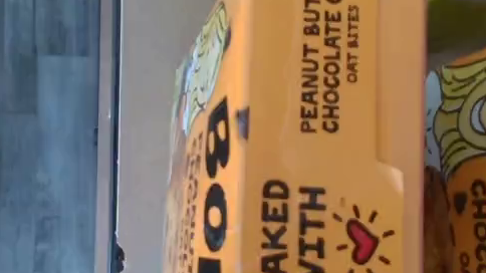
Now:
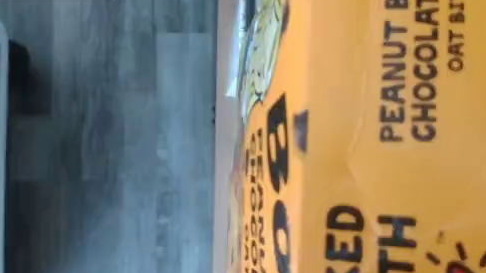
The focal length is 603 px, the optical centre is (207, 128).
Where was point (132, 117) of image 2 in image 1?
[10, 141]
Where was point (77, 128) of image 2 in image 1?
out of view
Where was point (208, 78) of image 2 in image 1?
[90, 102]
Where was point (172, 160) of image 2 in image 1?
[52, 183]
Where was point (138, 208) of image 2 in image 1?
[15, 234]
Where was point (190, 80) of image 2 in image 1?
[72, 103]
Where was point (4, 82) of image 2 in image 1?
out of view
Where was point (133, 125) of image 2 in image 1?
[10, 149]
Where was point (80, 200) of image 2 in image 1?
out of view
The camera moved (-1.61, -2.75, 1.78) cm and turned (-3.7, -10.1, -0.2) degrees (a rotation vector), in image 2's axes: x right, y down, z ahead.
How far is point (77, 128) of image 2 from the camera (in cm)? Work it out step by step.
Match in image 1: out of view, so can't triangulate
Estimated depth ≈ 99.8 cm
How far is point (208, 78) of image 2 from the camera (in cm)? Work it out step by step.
Match in image 1: (90, 102)
Lens distortion: small
Without the rotation = (90, 102) rotated by (3.7, 10.1, 0.2) degrees = (198, 63)
Disparity in y = 63 - 78 = -15 px
Pixels from centre = 63 - 128 = -65 px
Depth = (focal length * move down - pixels from centre * move ahead) / disparity = (603 * (-2.75) - (-65) * 1.78) / (-15) = (-1658.25 - (-115.7)) / (-15) = -1542.55 / (-15) = 102.8 cm
